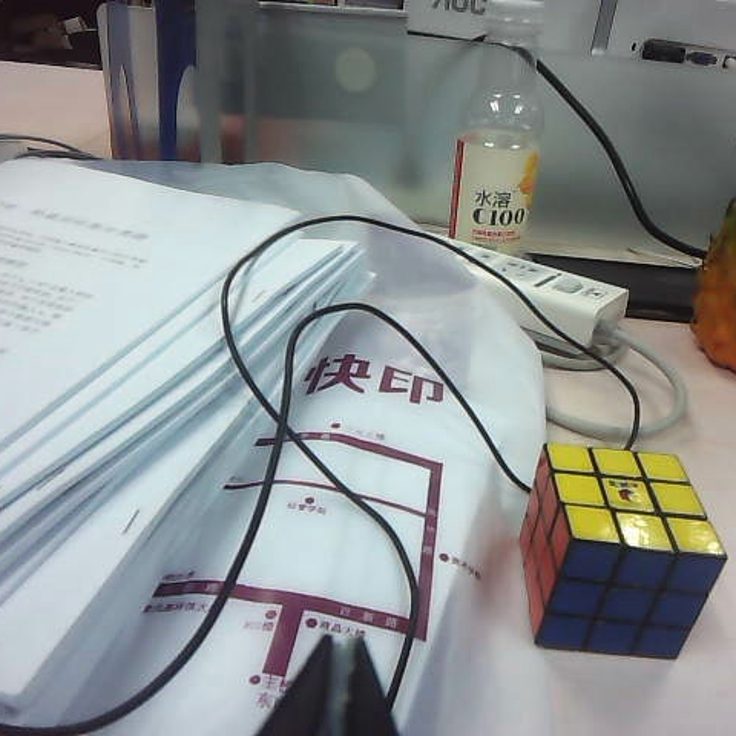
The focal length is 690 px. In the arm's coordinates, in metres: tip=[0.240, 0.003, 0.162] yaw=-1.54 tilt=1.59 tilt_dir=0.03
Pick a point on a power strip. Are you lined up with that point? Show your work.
Power strip: at (551, 293)
Going straight down, the gripper lands: below the image
Error right in the image ≈ 0.104 m
Error up in the image ≈ 0.361 m
Image right, in the arm's axes = (cos(yaw), sin(yaw)) = (cos(-1.54), sin(-1.54)) = (0.031, -1.000)
Image up, in the arm's axes = (-sin(yaw), cos(yaw)) = (1.000, 0.031)
Move = error right × image right + error up × image up = 0.104 × (0.031, -1.000) + 0.361 × (1.000, 0.031) = (0.364, -0.093) m
Target = tip + move = (0.240, 0.003) + (0.364, -0.093) = (0.604, -0.090) m
Distance to move = √(0.364² + (-0.093)²) = 0.376 m
Lined up (within 0.02 m)? 0.376 ≥ 0.02, so no
